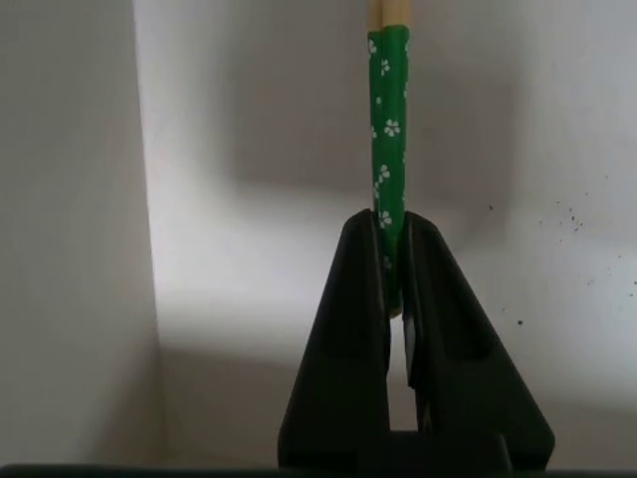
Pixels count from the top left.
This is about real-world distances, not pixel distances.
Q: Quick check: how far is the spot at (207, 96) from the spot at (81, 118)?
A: 41 millimetres or so.
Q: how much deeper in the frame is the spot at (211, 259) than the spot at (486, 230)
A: The spot at (211, 259) is 25 millimetres farther back.
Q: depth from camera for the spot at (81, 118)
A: I'd estimate 137 millimetres.
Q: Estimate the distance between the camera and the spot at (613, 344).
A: It's about 158 millimetres away.
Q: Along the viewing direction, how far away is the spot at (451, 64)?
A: Somewhere near 139 millimetres.
